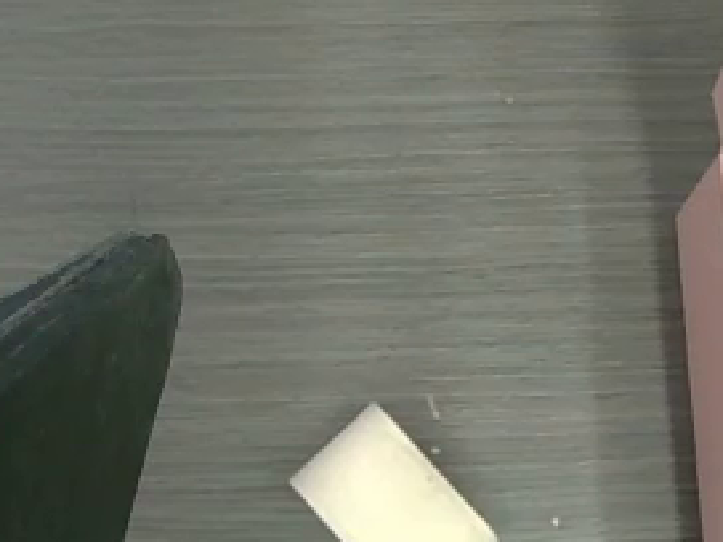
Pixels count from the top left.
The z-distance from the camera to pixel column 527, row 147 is 47.3 centimetres.
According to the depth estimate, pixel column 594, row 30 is 48.8 centimetres from the camera.
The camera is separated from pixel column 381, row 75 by 48.6 centimetres.
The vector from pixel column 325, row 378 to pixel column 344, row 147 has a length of 10.4 centimetres.
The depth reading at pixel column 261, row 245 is 46.6 centimetres.
